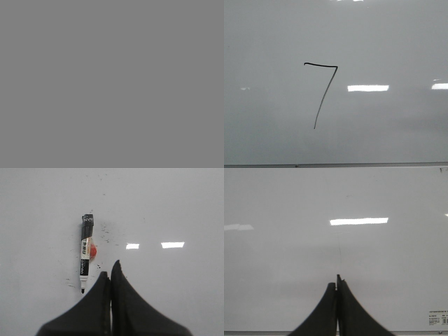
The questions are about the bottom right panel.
A straight line from point 292,185 to the whiteboard at 276,199 would be 40 millimetres long.
The distance between the lens and the small printed label at 437,316 is 333 millimetres.
Measured from the camera, the whiteboard at 276,199 is 315 millimetres away.
Point 255,229 is at a depth of 323 millimetres.
The camera sees point 292,185 at a depth of 311 millimetres.
In this image, the depth of point 289,270 is roughly 326 millimetres.
In this image, the depth of point 303,198 is roughly 312 millimetres.
The distance from the camera to point 445,186 is 298 millimetres.
